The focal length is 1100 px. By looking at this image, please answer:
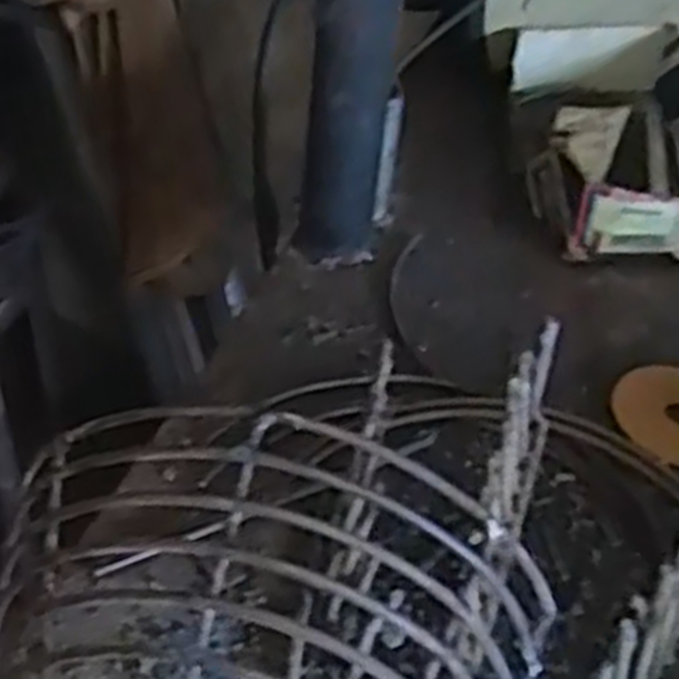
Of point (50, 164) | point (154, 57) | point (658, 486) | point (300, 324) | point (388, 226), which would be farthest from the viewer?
point (50, 164)

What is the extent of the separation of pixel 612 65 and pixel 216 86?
1.666ft

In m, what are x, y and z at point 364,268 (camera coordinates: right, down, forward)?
(0.017, -0.049, 0.756)

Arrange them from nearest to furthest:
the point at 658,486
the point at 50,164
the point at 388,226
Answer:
the point at 658,486 < the point at 388,226 < the point at 50,164

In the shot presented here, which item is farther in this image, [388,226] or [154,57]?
[154,57]

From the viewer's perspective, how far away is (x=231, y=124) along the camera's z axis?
128.5 cm

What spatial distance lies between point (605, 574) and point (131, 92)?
0.831m

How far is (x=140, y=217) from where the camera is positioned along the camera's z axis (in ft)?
4.348

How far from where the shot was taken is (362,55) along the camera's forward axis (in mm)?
664

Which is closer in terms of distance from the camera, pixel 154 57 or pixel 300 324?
pixel 300 324

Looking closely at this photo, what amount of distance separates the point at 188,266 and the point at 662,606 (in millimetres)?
975

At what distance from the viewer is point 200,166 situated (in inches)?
50.63

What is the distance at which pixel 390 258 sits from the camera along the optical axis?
2.501ft

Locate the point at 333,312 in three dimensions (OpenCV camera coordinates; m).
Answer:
(-0.004, -0.018, 0.724)

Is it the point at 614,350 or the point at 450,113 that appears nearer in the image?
the point at 614,350

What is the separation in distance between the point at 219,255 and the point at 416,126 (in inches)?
17.96

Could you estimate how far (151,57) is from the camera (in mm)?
1176

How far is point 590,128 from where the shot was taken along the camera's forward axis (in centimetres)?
86.6

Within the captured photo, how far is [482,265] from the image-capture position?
772mm

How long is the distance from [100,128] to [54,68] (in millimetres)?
167

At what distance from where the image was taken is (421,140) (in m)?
0.971

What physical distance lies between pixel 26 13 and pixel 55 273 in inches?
20.89

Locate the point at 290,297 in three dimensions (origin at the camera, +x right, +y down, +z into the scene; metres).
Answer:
(-0.033, -0.028, 0.737)
